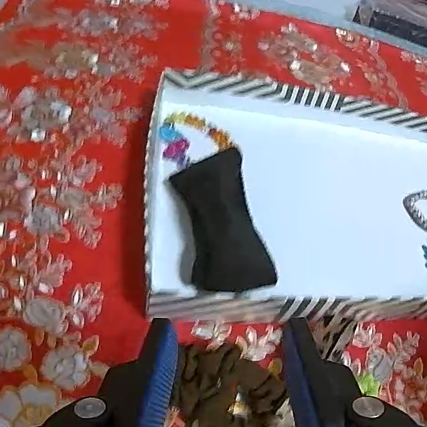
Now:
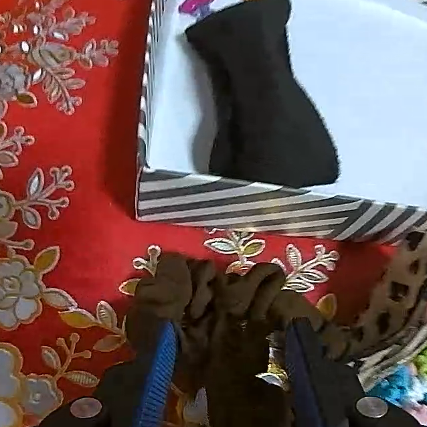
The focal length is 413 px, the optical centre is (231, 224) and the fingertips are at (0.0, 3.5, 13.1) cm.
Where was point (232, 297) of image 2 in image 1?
[209, 364]
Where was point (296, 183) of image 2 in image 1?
[249, 289]
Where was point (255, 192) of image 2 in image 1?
[222, 298]
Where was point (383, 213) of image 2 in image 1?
[304, 304]
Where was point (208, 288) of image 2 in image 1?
[194, 360]
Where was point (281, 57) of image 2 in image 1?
[236, 196]
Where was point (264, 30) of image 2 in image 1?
[222, 180]
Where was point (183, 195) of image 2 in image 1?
[176, 304]
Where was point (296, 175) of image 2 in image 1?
[248, 284]
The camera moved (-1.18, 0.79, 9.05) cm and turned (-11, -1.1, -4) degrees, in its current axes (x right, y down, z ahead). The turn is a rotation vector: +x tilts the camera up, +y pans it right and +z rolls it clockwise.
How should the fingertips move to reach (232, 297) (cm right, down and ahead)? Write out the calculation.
Match in image 1: (209, 364)
Lens distortion: too large to triangulate
Depth by eye ~ 13.5 cm
Right of the camera = (x - centre x) * depth / focal length = (232 - 231) * 13.5 / 413 = 0.0 cm
Down from the camera = (y - centre y) * depth / focal length = (297 - 224) * 13.5 / 413 = 2.4 cm
From the fingertips = (right, down, depth) - fingertips = (0.0, 2.4, 13.5) - (0.0, 3.5, 13.1) = (0.0, -1.1, 0.4) cm
If I closed now, would that point be between the fingertips? maybe
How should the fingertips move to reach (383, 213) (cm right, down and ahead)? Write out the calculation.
Match in image 1: (304, 304)
Lens distortion: small
With the camera's turn undone = (304, 304) rotated by (11, 1.1, 4) degrees = (308, 229)
Shift in x = 308 - 383 = -75 px
Pixels from centre = 308 - 231 = 77 px
Depth = (focal length * move right - pixels from centre * move ahead) / shift = (413 * (-1.18) - 77 * 9.05) / (-75) = (-487.34 - 696.85) / (-75) = -1184.19 / (-75) = 15.8 cm
Right of the camera ~ 6.0 cm
Down from the camera ~ -0.4 cm
From the fingertips = (right, down, depth) - fingertips = (6.0, -0.4, 15.8) - (0.0, 3.5, 13.1) = (6.0, -3.9, 2.7) cm
If I closed now, would that point be between the fingertips? no
